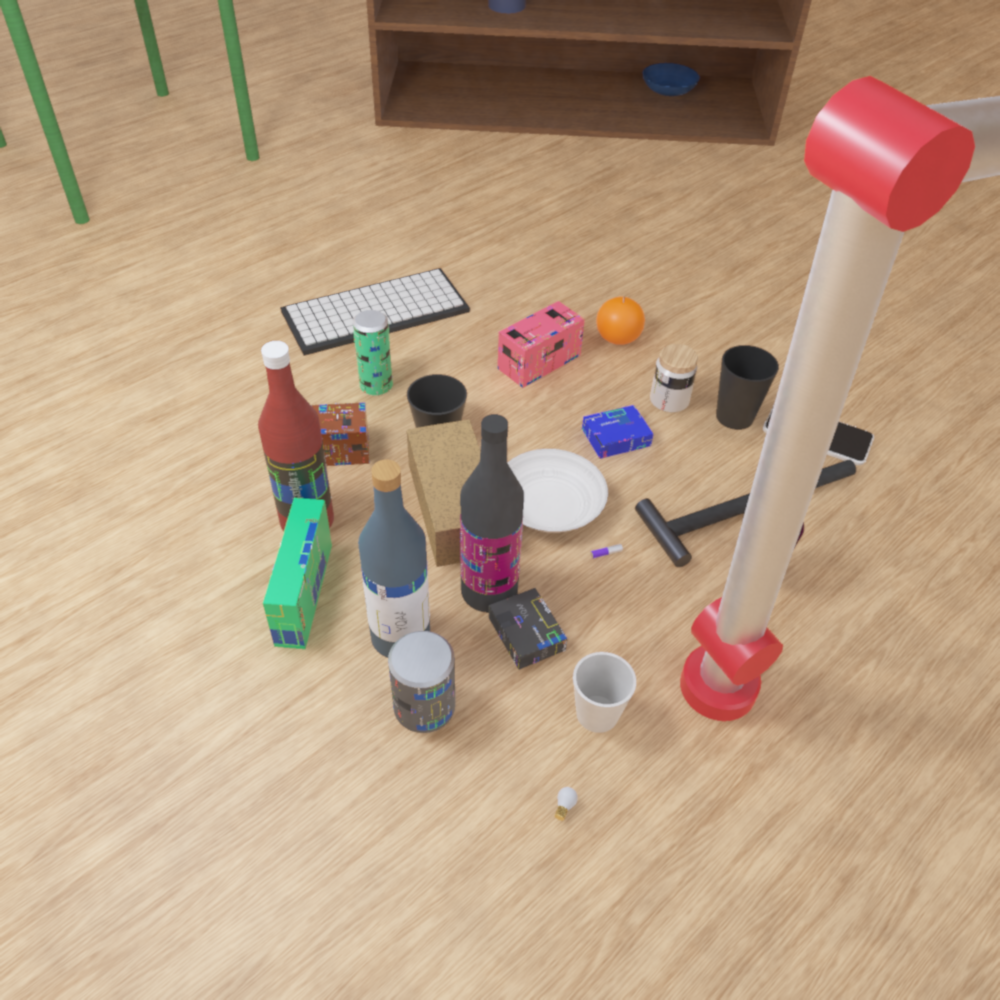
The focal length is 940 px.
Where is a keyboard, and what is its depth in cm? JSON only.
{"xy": [389, 297], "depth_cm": 164.2}
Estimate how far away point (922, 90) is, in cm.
229.1
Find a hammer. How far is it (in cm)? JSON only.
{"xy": [713, 515], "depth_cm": 131.4}
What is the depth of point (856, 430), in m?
1.46
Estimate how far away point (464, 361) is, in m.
1.56
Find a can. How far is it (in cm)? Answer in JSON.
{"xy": [422, 681], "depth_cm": 102.4}
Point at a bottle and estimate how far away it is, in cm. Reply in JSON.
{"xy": [393, 563], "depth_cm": 102.9}
